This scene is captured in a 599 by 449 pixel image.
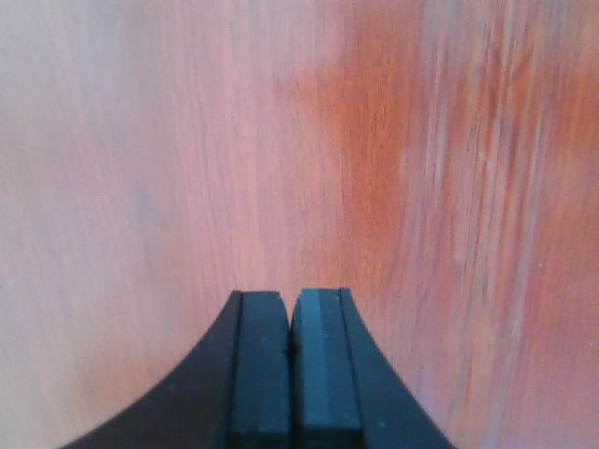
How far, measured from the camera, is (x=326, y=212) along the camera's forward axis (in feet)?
0.859

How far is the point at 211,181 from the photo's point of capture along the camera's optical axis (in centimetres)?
26.1

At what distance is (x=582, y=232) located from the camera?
250 millimetres

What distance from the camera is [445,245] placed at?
261mm

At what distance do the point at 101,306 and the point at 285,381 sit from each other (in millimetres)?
256

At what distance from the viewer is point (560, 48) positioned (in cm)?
21.7

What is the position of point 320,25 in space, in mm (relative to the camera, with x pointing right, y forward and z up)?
(15, 223, 85)

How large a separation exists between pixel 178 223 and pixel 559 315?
22.8cm

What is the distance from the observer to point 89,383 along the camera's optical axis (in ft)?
1.075

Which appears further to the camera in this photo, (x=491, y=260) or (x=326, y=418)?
(x=491, y=260)

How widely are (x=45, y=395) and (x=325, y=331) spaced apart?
32.6 cm

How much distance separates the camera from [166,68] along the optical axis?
0.238m

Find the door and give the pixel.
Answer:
[373,140]

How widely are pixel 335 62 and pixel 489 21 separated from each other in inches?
2.82

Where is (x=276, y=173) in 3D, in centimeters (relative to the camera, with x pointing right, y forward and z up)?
(-0.6, 25.5, 1.7)

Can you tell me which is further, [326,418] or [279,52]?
[279,52]

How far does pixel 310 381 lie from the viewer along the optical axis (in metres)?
0.076

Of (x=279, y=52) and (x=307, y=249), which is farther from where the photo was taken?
(x=307, y=249)
